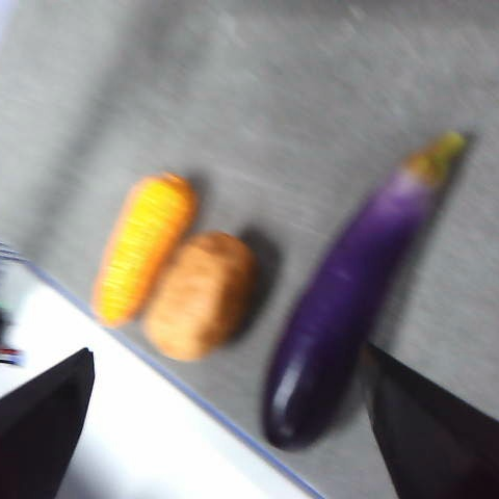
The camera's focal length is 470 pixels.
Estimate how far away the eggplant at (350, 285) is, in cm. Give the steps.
Physical size ≈ 18.0 cm
Edge pixels: (273, 444), (416, 152)
Apparent size = √((416 - 273)² + (444 - 152)²) = 325 px
Distance from the camera = focal length × physical size / apparent size = 470 × 18.0 / 325 = 26.0 cm
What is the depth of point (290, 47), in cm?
35.7
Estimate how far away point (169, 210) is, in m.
0.369
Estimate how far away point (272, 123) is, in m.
0.355
